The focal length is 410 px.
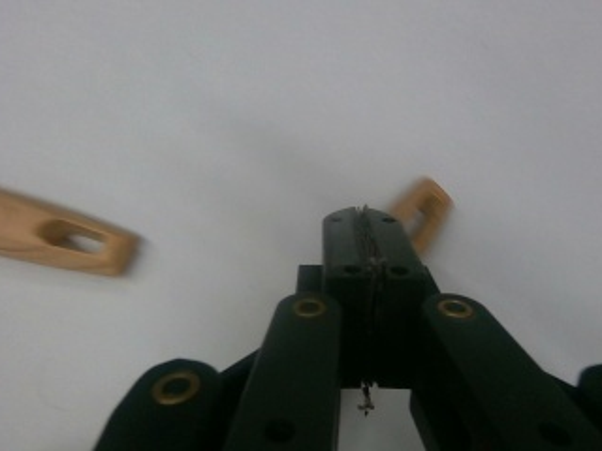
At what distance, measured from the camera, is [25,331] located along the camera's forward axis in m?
0.144

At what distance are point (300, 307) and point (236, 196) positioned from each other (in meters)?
0.095

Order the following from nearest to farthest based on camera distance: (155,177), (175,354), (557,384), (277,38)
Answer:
(557,384) < (175,354) < (155,177) < (277,38)

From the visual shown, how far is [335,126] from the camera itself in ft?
0.572

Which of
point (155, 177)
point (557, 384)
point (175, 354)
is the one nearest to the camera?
point (557, 384)

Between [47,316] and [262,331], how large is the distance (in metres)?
0.075

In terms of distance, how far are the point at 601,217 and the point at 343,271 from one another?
0.132 metres

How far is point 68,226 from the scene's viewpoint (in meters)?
0.148

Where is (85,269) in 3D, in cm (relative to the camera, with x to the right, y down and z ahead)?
(-7.4, 1.5, 14.3)

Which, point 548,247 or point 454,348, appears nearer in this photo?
point 454,348

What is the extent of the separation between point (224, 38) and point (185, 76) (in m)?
0.028

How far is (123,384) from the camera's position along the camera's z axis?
5.37 inches

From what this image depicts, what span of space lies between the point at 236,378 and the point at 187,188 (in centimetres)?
11.3

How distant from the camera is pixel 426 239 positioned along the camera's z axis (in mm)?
141

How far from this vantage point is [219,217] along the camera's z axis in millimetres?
159

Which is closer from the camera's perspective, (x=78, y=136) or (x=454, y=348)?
(x=454, y=348)

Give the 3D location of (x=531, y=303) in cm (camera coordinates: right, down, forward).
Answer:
(8.3, 2.8, 14.4)

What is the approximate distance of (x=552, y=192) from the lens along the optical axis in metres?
0.160

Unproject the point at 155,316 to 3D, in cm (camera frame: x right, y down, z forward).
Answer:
(-5.1, 3.2, 14.5)

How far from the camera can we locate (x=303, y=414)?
0.165ft

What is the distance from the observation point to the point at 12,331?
5.67 inches

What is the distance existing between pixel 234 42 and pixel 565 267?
0.172m

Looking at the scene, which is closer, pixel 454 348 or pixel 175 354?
pixel 454 348
